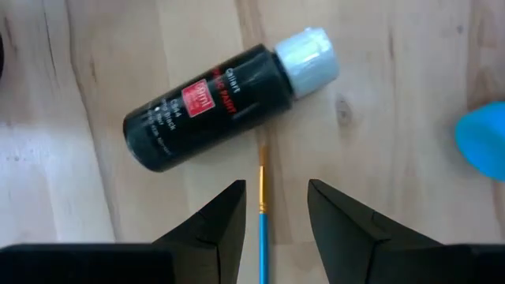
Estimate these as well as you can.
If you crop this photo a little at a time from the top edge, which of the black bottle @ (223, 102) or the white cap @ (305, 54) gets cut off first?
the white cap

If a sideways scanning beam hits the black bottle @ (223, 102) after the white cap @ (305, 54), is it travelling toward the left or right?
left

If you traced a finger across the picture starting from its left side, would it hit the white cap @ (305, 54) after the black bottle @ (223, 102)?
yes

